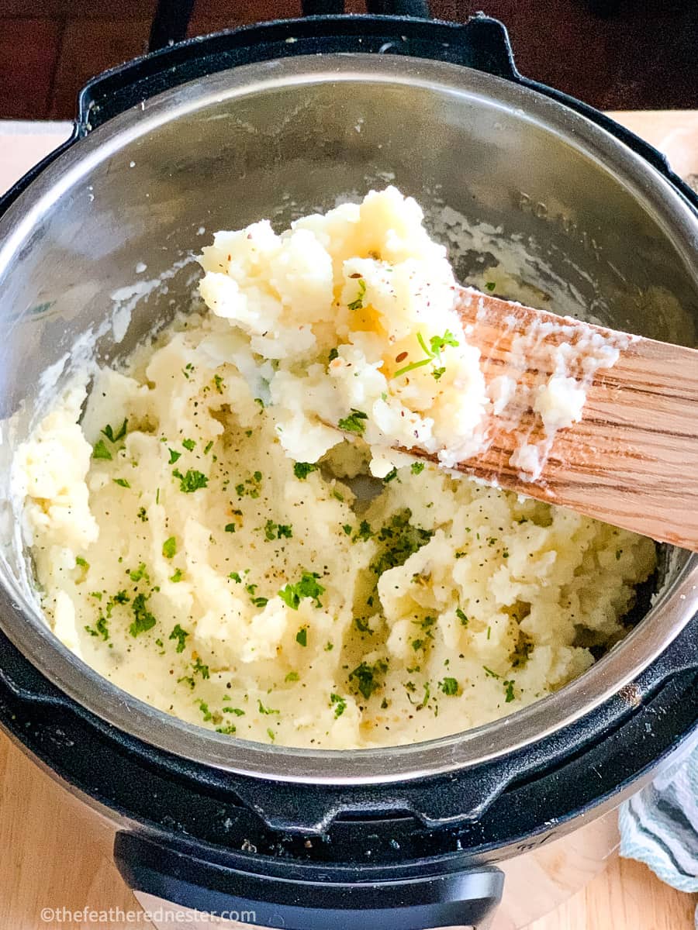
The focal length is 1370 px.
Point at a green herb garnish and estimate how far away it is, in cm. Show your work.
Pixel: (430, 354)
Opposite edges: (392, 377), (452, 335)
Span in the image = √((452 - 392)² + (377 - 335)²) = 73 px
Physical span ≈ 2.0 cm
Distance = focal length · physical span / span in the image = 1370 · 2.0 / 73 = 37.5 cm
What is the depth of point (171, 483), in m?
0.458
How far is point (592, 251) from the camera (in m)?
0.447
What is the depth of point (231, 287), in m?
0.378
